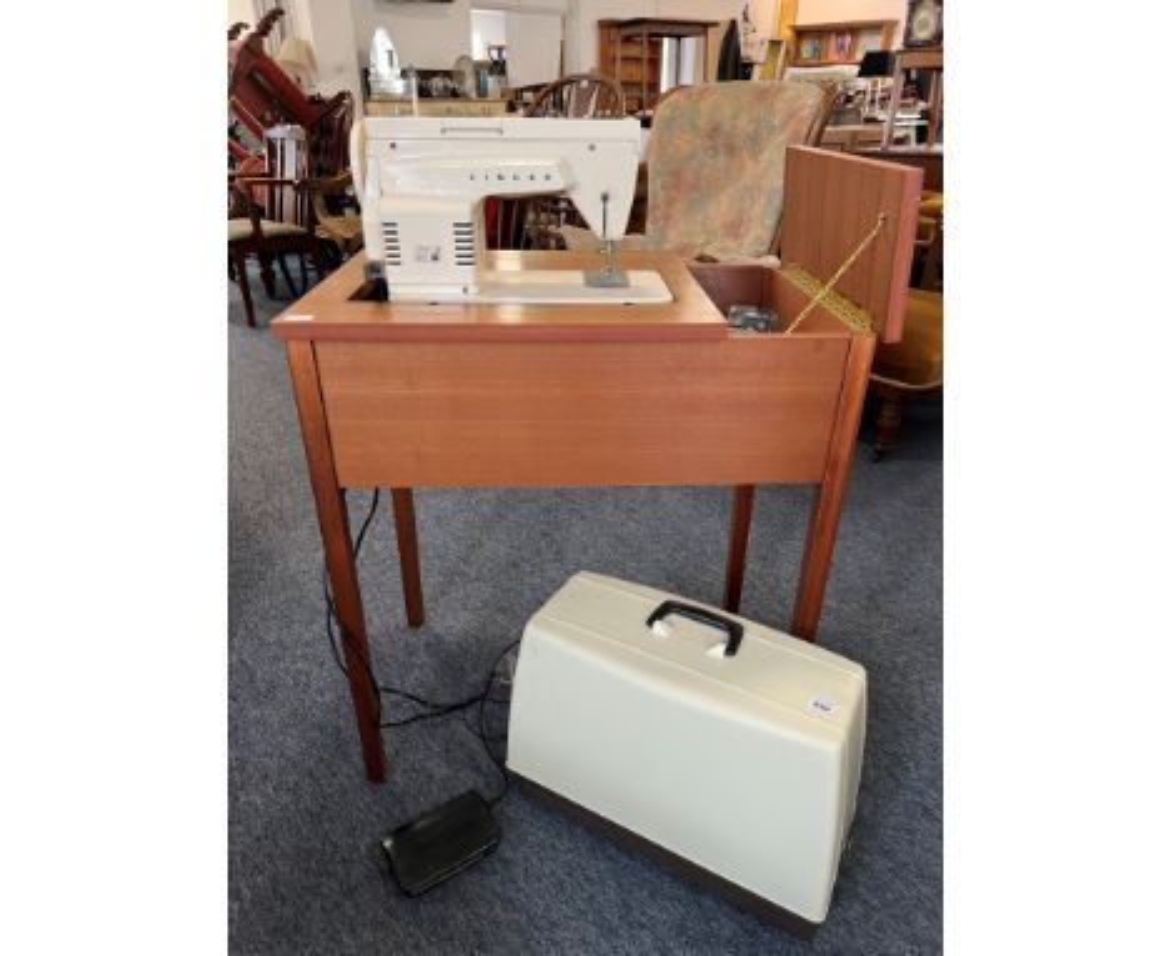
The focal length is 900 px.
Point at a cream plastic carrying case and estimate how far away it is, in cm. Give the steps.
Pixel: (694, 739)
Edge pixels: (526, 629), (844, 839)
Apparent size = √((844 - 526)² + (839 - 629)²) = 381 px
Real size ≈ 47.3 cm
Distance from the camera = focal length × real size / apparent size = 900 × 47.3 / 381 = 111.7 cm
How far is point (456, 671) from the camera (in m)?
1.550
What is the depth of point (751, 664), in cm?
113.2
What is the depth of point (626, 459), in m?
1.101
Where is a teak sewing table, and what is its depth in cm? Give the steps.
Pixel: (604, 389)
Edge pixels: (309, 469), (899, 309)
Apparent size = √((899 - 309)² + (469 - 309)²) = 611 px
Real size ≈ 72.5 cm
Distance from the camera = focal length × real size / apparent size = 900 × 72.5 / 611 = 106.8 cm
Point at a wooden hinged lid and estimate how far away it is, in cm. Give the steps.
Pixel: (846, 223)
Edge pixels: (806, 146), (902, 336)
Apparent size = √((902 - 806)² + (336 - 146)²) = 213 px
Real size ≈ 27.3 cm
Distance from the camera = focal length × real size / apparent size = 900 × 27.3 / 213 = 115.4 cm
